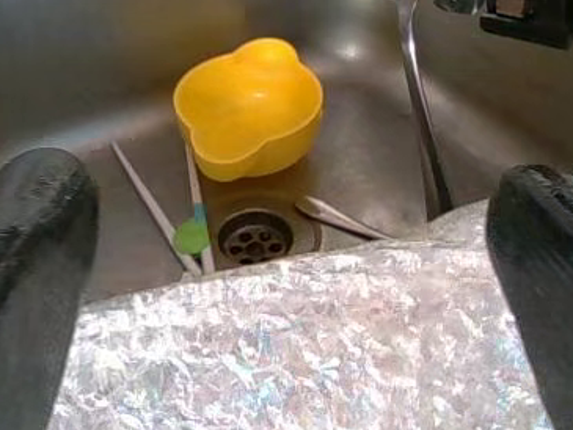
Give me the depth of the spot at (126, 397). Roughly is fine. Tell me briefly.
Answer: About 12 cm.
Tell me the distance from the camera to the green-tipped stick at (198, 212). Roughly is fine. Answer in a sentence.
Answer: Its depth is about 44 cm.
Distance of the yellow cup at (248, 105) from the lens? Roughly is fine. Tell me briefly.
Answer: About 47 cm from the camera.
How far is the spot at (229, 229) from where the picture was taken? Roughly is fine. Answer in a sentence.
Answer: The spot at (229, 229) sits about 43 cm away.
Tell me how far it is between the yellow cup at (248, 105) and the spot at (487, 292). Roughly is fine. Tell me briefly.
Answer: Close to 35 cm.
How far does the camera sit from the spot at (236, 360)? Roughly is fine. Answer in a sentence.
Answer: It's about 13 cm away.
